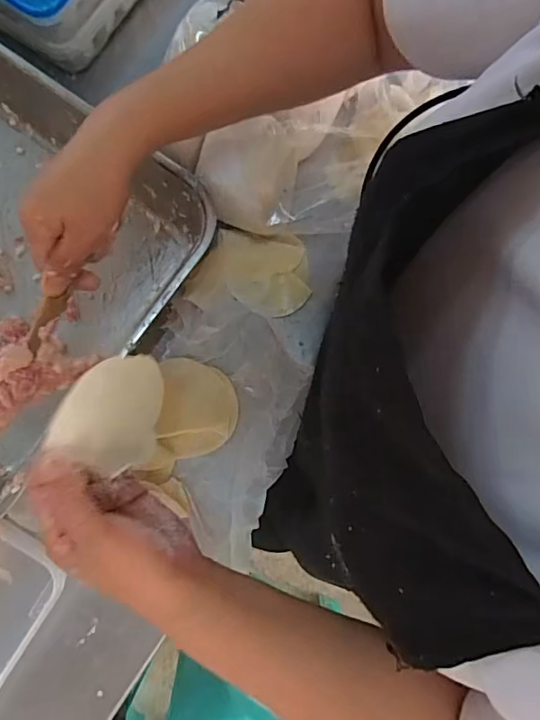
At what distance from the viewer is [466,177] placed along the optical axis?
0.23 m

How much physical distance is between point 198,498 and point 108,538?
0.16 meters

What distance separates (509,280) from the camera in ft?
0.69

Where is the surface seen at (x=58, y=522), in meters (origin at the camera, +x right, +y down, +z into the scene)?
(-0.125, 0.095, 0.304)

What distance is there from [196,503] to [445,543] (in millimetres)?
301

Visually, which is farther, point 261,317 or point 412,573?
point 261,317

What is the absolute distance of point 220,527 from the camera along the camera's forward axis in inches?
17.87

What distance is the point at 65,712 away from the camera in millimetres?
445

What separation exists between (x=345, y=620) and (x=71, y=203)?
32.8 centimetres

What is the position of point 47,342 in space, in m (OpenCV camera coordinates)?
(-0.164, -0.014, 0.371)

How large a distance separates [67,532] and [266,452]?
180 millimetres

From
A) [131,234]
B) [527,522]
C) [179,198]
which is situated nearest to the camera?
[527,522]

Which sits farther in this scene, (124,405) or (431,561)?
(124,405)

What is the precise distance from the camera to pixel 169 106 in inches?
12.44

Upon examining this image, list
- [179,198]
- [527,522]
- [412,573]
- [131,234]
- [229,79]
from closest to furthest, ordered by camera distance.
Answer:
[527,522]
[412,573]
[229,79]
[179,198]
[131,234]

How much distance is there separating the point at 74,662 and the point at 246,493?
212 mm

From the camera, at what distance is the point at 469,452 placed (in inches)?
8.24

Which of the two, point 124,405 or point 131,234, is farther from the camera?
point 131,234

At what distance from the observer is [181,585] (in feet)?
1.01

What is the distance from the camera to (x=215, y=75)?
12.47 inches

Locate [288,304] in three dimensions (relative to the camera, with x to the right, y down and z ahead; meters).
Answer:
(0.017, -0.056, 0.489)

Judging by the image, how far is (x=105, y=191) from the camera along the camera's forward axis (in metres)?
0.33

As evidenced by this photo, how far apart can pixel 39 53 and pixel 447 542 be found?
1.857ft
